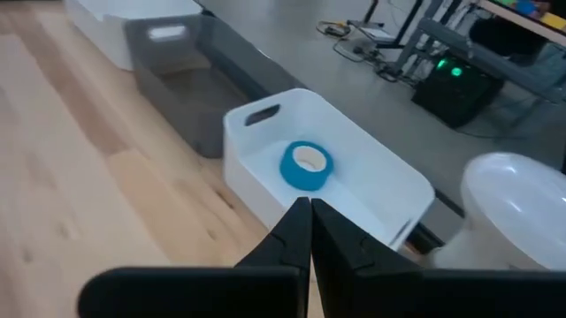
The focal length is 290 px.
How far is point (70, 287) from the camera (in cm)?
21.9
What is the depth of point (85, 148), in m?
0.31
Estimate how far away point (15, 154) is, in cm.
28.2
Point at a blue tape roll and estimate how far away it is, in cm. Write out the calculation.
Location: (307, 163)
Endpoints: (284, 155), (327, 176)
Span in the image = √((327 - 284)² + (176 - 155)²) = 48 px
Actual span ≈ 5.8 cm
Depth = focal length × actual span / span in the image = 290 × 5.8 / 48 = 35.0 cm
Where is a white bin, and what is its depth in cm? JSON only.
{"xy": [378, 191], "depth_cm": 33.9}
